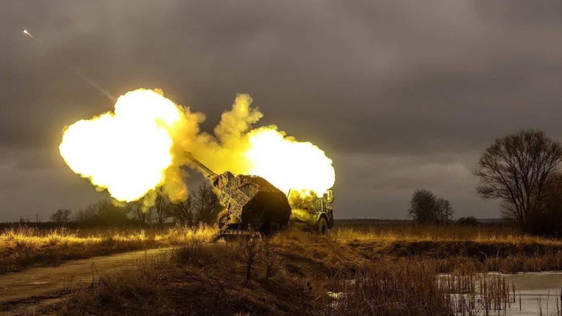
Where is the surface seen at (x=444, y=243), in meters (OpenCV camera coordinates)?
(9.28, 4.86, 31.54)

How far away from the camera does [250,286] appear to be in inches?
607

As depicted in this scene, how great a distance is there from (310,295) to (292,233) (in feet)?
31.4

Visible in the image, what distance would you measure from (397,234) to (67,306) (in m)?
26.5

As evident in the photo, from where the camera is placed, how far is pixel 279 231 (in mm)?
26459

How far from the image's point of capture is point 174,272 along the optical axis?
14.6 m

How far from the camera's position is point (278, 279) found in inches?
670

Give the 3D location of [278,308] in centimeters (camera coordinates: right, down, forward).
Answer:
(-6, 394, 1459)

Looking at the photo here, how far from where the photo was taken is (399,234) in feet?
115

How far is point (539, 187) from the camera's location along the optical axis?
58.0 meters

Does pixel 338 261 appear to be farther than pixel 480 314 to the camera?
Yes

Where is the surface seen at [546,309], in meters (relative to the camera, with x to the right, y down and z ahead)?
(7.22, 4.11, 15.05)

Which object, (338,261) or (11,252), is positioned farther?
(338,261)

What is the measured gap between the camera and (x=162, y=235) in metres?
29.8

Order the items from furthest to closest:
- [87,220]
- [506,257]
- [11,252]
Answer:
1. [87,220]
2. [506,257]
3. [11,252]

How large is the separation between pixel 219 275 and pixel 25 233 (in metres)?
13.5

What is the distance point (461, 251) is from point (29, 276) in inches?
888

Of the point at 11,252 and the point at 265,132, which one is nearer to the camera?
the point at 11,252

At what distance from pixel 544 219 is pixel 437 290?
33696 mm

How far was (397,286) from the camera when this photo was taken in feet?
50.4

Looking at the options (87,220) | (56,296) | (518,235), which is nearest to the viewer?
(56,296)

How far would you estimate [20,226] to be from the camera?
1050 inches

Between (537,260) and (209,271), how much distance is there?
18.3 metres
